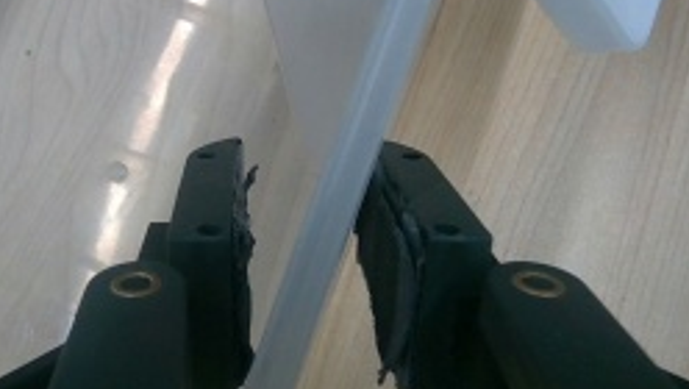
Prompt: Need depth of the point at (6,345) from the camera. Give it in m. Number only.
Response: 0.158

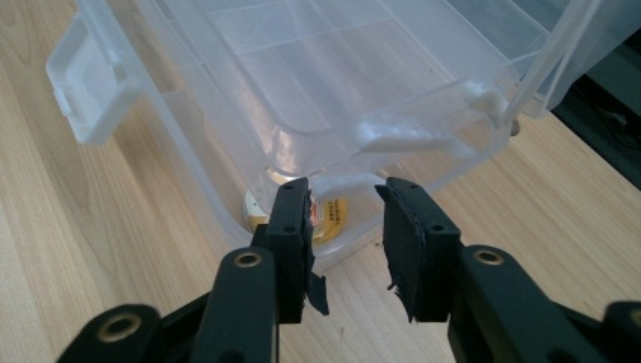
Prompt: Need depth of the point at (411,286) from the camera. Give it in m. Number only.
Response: 0.079

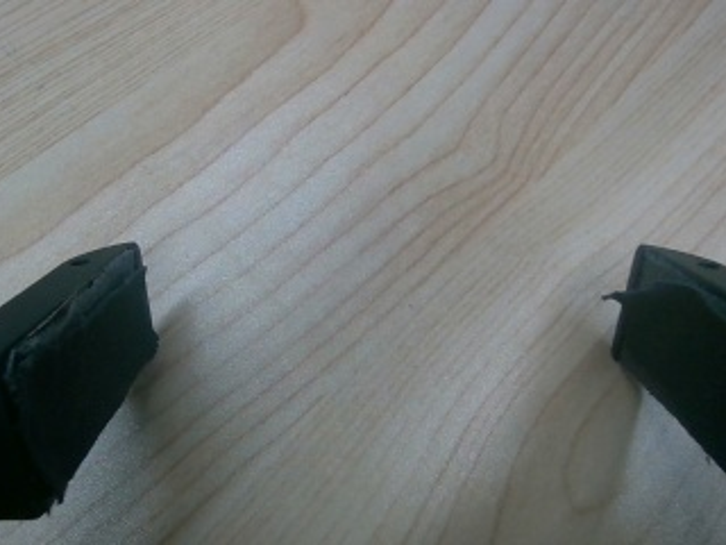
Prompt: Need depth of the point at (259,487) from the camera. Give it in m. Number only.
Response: 0.086

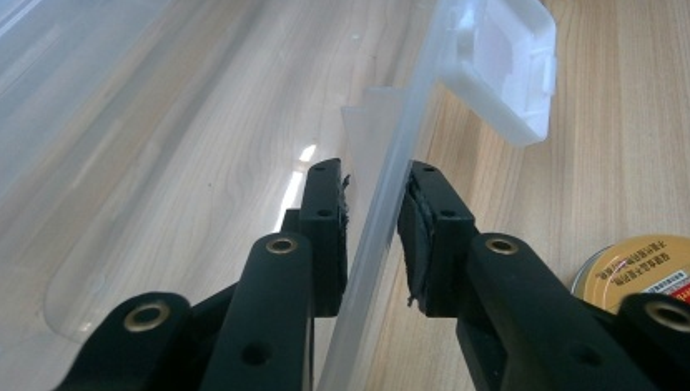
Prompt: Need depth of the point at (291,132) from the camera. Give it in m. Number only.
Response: 0.221

